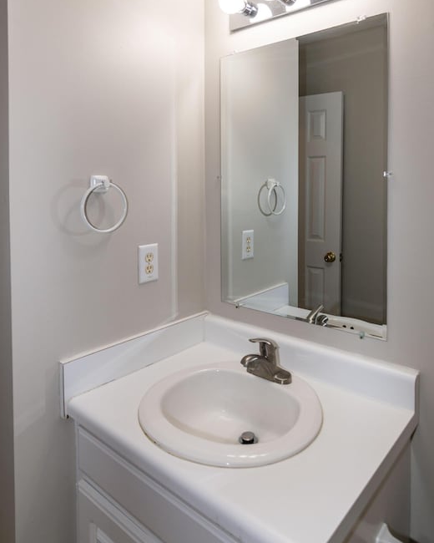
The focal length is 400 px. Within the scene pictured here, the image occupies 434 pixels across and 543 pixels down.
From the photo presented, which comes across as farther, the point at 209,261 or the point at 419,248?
the point at 209,261

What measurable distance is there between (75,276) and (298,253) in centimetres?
66

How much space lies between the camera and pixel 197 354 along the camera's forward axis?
4.54 feet

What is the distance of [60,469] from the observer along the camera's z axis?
44.0 inches

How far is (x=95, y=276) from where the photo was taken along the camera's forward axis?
3.71ft

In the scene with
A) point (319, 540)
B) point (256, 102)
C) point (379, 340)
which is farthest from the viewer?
point (256, 102)

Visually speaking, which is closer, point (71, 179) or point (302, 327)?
point (71, 179)

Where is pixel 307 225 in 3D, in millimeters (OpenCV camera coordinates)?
(278, -140, 1207)

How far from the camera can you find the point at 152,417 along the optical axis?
96 centimetres

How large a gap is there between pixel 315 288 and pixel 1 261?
857mm

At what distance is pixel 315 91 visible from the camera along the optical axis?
1137 millimetres

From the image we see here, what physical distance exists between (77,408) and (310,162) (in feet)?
3.07

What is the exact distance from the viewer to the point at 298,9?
1.12m

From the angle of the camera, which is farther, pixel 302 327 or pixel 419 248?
pixel 302 327

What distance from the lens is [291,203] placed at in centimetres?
124

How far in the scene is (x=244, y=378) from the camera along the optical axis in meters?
1.19

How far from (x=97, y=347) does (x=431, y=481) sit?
95 cm

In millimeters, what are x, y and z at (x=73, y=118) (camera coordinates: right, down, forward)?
(-370, -397, 1029)

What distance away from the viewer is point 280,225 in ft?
4.23

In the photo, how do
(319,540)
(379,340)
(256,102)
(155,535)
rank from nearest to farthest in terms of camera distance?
(319,540), (155,535), (379,340), (256,102)

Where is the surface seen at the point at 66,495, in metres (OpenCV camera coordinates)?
(-0.41, 0.60, 1.13)

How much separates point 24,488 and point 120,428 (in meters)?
0.32

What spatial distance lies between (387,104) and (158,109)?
68 centimetres
